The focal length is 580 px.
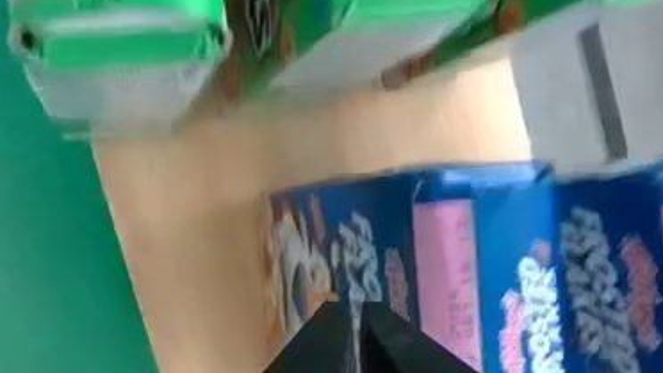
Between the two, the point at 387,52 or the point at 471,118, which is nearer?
the point at 387,52

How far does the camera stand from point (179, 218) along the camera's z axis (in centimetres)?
22.4

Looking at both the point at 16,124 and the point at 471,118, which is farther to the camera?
the point at 16,124

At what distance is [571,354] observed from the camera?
192 millimetres

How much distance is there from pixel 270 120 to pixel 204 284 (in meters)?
0.072

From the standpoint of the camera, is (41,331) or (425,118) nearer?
(425,118)

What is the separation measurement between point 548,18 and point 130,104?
4.52 inches

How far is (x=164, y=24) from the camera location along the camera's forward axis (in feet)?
0.352

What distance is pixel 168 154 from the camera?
225mm

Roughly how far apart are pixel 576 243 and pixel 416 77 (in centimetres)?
9.3

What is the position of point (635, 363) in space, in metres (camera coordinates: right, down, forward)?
(0.089, 0.052, 0.169)

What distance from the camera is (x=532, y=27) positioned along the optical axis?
6.89 inches

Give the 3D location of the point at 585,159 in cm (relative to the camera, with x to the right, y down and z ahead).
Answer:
(68.3, -6.9, 159.7)

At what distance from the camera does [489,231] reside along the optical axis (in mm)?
140

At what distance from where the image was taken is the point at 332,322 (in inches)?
3.64

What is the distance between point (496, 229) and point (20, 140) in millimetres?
299

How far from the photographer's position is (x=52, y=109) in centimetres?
14.4

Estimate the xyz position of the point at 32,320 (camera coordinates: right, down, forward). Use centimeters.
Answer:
(-17.7, 7.9, 33.0)

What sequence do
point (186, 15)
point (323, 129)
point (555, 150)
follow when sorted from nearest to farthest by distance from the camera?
point (186, 15)
point (323, 129)
point (555, 150)

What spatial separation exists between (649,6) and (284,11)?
186.7 centimetres

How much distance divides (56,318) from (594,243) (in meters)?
0.297

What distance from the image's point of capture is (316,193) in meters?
0.187

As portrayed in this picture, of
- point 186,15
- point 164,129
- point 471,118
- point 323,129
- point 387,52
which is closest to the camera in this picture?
point 186,15
